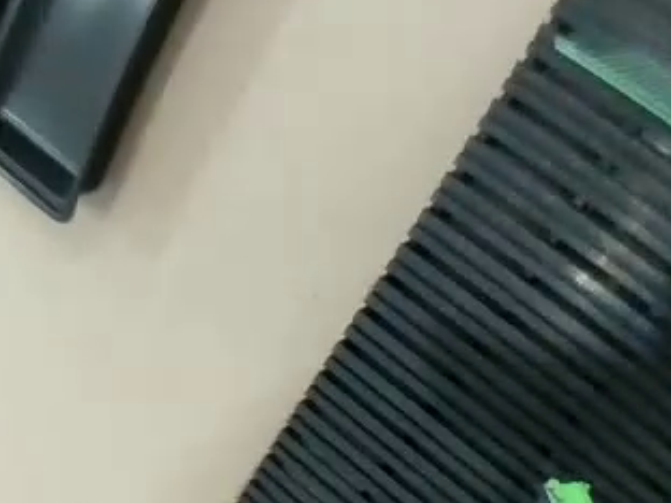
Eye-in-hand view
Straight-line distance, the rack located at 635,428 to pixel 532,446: 40 millimetres.
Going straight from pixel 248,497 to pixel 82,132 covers 197 millimetres.
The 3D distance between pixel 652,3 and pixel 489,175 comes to 85 millimetres.
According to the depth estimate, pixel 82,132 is 377 millimetres from the camera.
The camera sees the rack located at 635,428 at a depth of 257 millimetres.
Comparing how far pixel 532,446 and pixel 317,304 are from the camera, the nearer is pixel 532,446.
